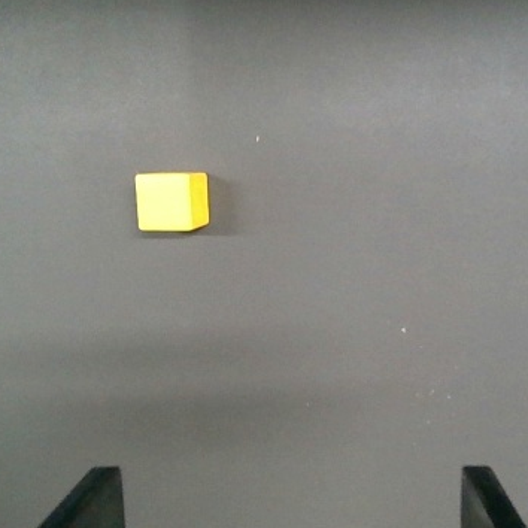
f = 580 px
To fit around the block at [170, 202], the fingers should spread 0.067 m.
